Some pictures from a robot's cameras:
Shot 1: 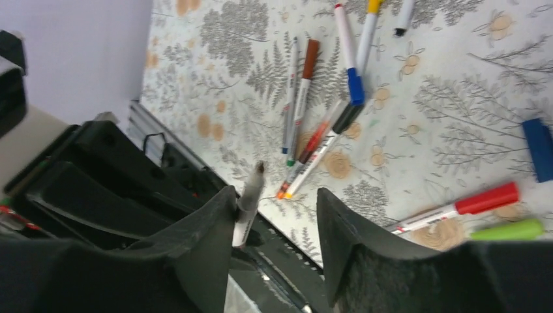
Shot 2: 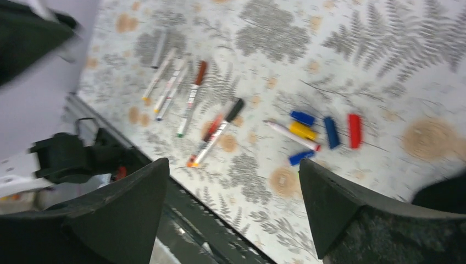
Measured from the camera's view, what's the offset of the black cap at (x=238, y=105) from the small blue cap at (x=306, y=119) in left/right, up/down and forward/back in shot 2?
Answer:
left: 9 cm, up: 2 cm, forward: 6 cm
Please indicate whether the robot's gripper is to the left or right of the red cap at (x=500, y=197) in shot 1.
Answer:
left
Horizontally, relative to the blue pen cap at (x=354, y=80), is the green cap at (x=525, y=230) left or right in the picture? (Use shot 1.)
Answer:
right
